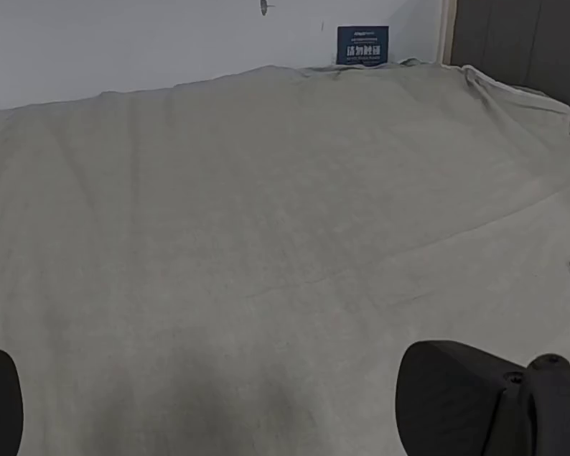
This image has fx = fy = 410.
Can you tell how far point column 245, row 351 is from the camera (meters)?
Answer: Around 0.340 m.
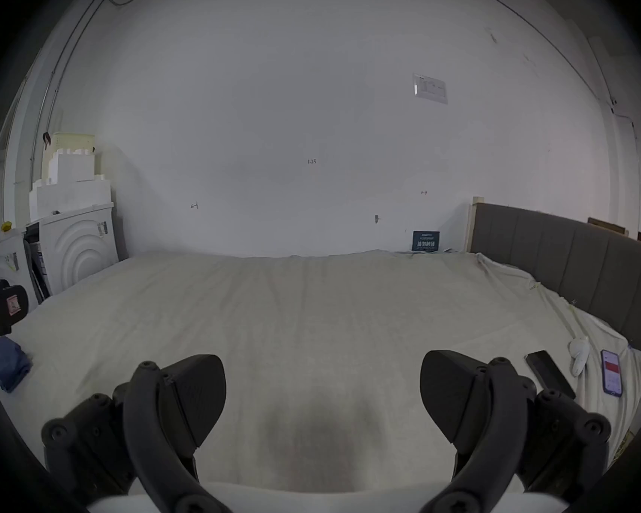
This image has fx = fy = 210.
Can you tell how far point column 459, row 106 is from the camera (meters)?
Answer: Around 0.893 m.
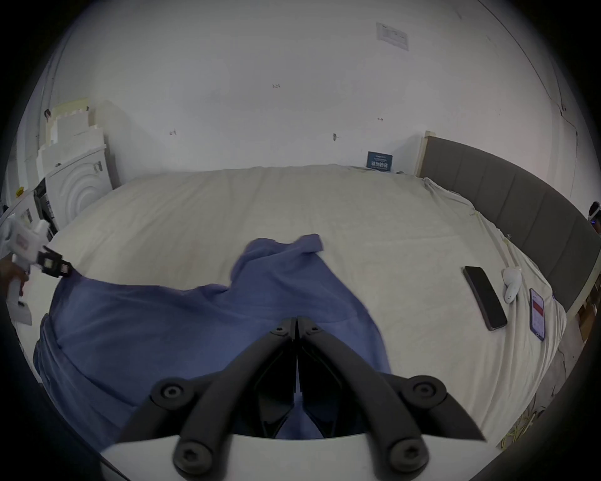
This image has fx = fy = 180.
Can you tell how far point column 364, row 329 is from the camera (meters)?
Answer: Around 0.201 m.
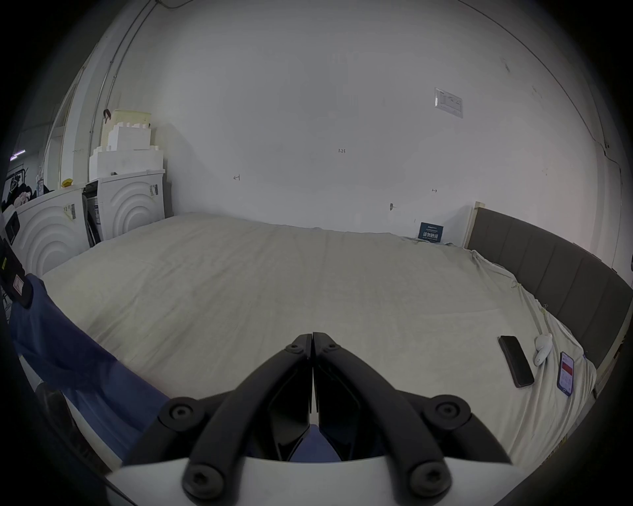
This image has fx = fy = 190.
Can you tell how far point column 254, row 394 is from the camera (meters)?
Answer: Around 0.047 m.
